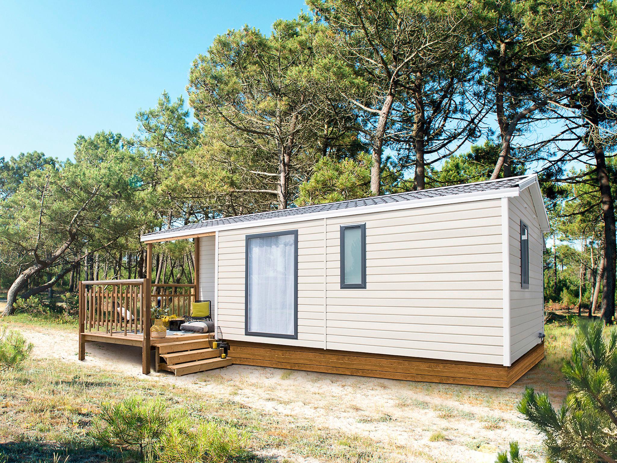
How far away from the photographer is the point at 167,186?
15.2 meters

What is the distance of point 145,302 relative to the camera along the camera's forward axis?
6863 millimetres

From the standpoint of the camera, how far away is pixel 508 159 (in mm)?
12930

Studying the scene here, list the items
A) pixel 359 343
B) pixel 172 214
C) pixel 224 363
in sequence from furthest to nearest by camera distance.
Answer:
pixel 172 214
pixel 224 363
pixel 359 343

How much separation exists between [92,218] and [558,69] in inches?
602

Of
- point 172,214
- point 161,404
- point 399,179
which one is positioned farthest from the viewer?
point 172,214

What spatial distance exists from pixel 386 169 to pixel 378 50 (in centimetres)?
425

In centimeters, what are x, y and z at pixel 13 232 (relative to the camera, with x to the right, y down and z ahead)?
(-998, 5, 1420)

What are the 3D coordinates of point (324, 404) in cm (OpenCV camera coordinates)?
(20, 215, 525)

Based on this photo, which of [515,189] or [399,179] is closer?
[515,189]

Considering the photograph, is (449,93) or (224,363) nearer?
(224,363)

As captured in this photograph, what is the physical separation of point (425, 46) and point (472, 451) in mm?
9593

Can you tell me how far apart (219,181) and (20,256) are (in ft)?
32.6

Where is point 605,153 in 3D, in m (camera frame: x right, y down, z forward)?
(9.53, -2.50, 13.48)

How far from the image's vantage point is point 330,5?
37.9 feet

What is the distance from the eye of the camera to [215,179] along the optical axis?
45.1ft

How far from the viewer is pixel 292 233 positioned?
273 inches

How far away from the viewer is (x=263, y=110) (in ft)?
41.8

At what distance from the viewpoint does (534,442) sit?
3965 mm

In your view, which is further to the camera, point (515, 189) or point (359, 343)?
point (359, 343)

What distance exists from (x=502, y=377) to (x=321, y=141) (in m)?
10.4

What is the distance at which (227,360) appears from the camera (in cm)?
721

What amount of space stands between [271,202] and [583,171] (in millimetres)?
11229
